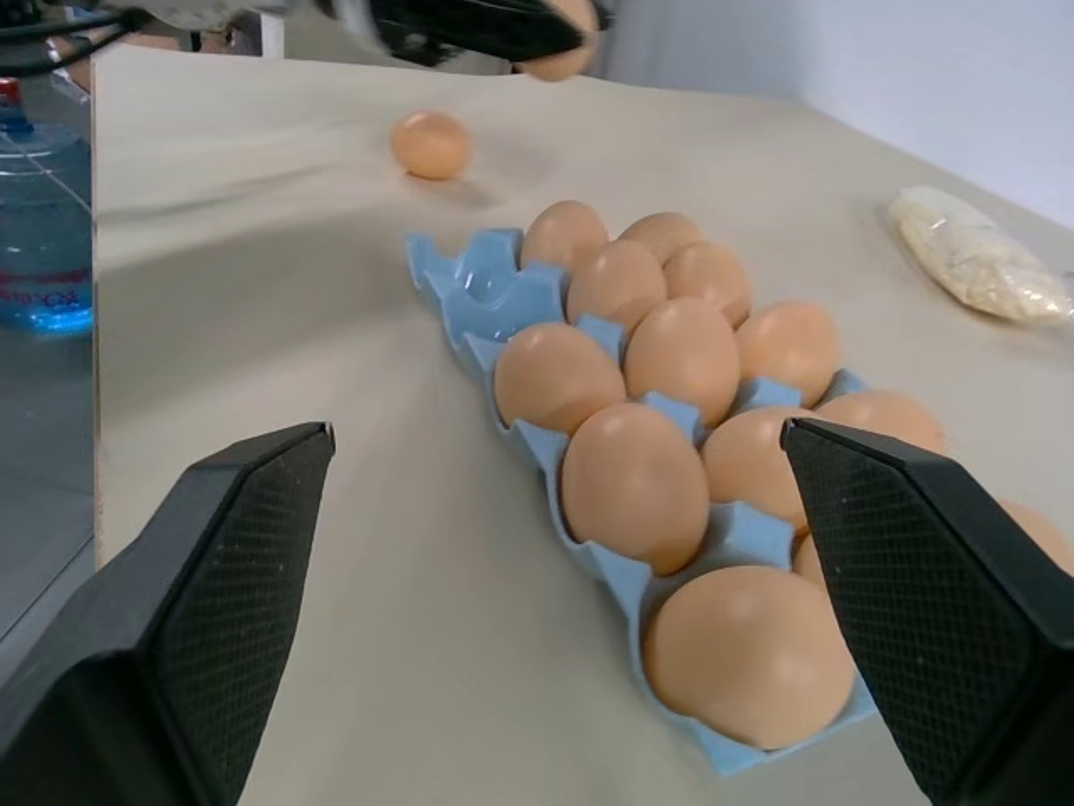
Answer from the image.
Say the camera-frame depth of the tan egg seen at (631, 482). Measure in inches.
7in.
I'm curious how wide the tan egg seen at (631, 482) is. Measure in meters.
0.04m.
